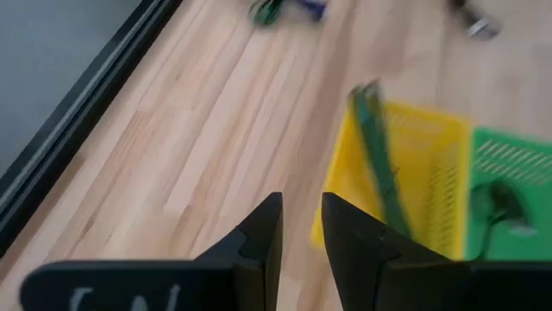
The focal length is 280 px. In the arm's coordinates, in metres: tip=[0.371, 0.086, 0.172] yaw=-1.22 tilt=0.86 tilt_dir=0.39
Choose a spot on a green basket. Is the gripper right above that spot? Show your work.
Green basket: at (512, 159)
Going straight down, the gripper lands at: (299, 270)
Offset right in the picture ≈ 0.206 m
Offset up in the picture ≈ 0.092 m
Picture right, in the arm's axes = (cos(yaw), sin(yaw)) = (cos(-1.22), sin(-1.22)) = (0.344, -0.939)
Picture up, in the arm's axes = (-sin(yaw), cos(yaw)) = (0.939, 0.344)
Move = offset right × picture right + offset up × picture up = 0.206 × (0.344, -0.939) + 0.092 × (0.939, 0.344) = (0.157, -0.162) m
New position = tip + move = (0.371, 0.086) + (0.157, -0.162) = (0.528, -0.076) m
Length of the move = √(0.157² + (-0.162)²) = 0.226 m
Lined up (within 0.02 m)? 0.226 ≥ 0.02, so no
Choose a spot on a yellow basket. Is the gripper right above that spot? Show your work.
Yellow basket: at (428, 134)
Going straight down, the gripper lands at: (299, 270)
Offset right in the picture ≈ 0.131 m
Offset up in the picture ≈ 0.119 m
Picture right, in the arm's axes = (cos(yaw), sin(yaw)) = (cos(-1.22), sin(-1.22)) = (0.344, -0.939)
Picture up, in the arm's axes = (-sin(yaw), cos(yaw)) = (0.939, 0.344)
Move = offset right × picture right + offset up × picture up = 0.131 × (0.344, -0.939) + 0.119 × (0.939, 0.344) = (0.157, -0.082) m
New position = tip + move = (0.371, 0.086) + (0.157, -0.082) = (0.528, 0.004) m
Length of the move = √(0.157² + (-0.082)²) = 0.177 m
Lined up (within 0.02 m)? 0.177 ≥ 0.02, so no
